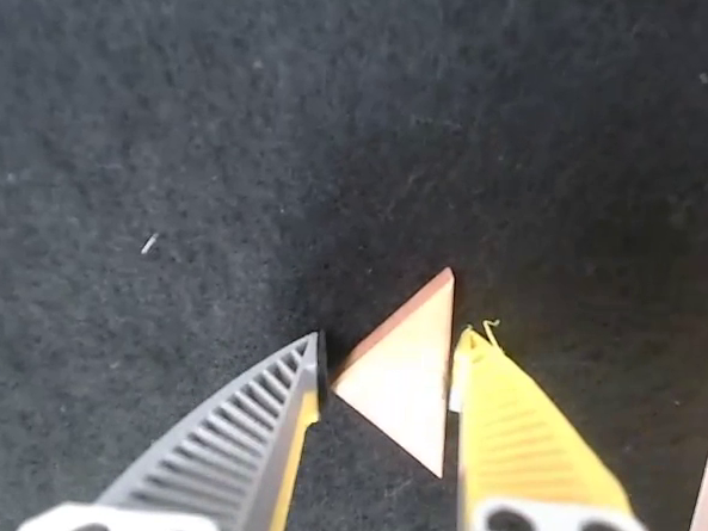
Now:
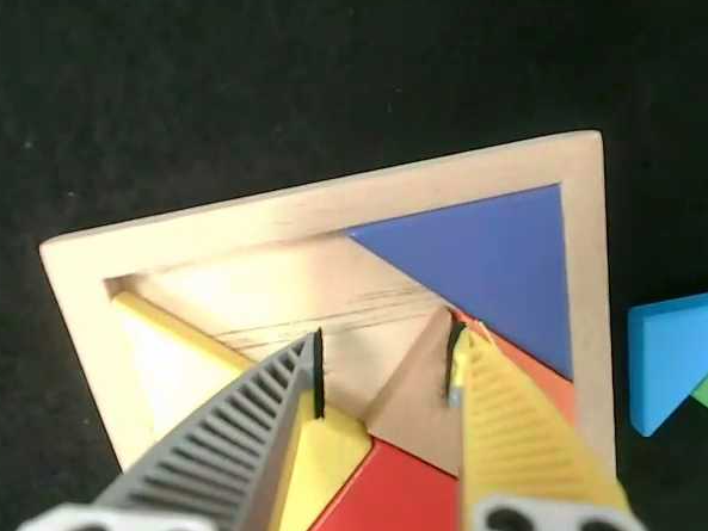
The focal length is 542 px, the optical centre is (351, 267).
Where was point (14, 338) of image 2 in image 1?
[667, 296]
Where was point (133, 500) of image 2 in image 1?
on the gripper
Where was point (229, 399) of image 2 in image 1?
on the gripper
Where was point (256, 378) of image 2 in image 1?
on the gripper
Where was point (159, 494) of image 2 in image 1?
on the gripper
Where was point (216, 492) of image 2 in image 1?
on the gripper
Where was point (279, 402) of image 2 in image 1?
on the gripper
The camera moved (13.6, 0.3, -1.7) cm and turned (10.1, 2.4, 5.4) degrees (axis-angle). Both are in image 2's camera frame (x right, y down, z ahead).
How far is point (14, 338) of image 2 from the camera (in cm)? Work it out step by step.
Match in image 1: (667, 296)
Lens distortion: small
Corrected for the turn = (667, 296) rotated by (-10.1, -2.4, -5.4) degrees = (649, 363)
Disparity in x = 649 - 14 = 635 px
Pixels from centre = 649 - 351 = 298 px
Depth = (focal length * move right - pixels from centre * move ahead) / disparity = (542 * 13.6 - 298 * (-1.7)) / 635 = (7371.2 - (-506.6)) / 635 = 7877.8 / 635 = 12.4 cm
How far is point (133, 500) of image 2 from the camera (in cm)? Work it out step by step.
Match in image 1: it moves with the camera, so can't triangulate
Depth ≈ 7.9 cm
